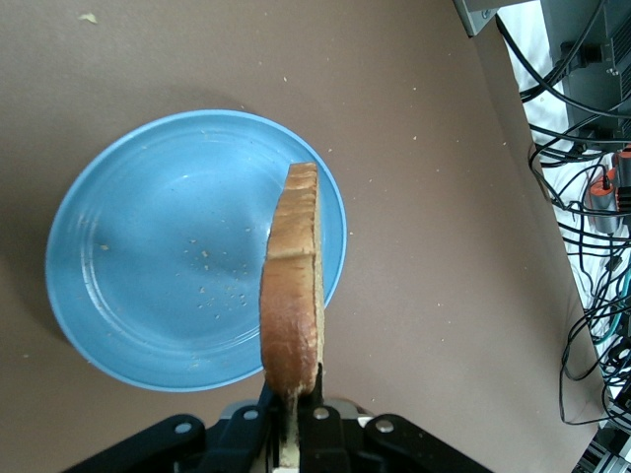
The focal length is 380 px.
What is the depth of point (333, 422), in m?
0.113
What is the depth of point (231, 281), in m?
0.288
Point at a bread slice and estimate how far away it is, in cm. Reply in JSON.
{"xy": [293, 297], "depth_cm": 11.4}
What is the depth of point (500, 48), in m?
0.368
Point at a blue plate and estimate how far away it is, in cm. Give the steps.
Location: (148, 256)
Endpoints: (83, 356), (304, 141)
Size in the image = √((304 − 83)² + (356 − 141)²) = 308 px
Physical size ≈ 19.3 cm
Distance = focal length × physical size ÷ size in the image = 380 × 19.3 ÷ 308 = 23.8 cm
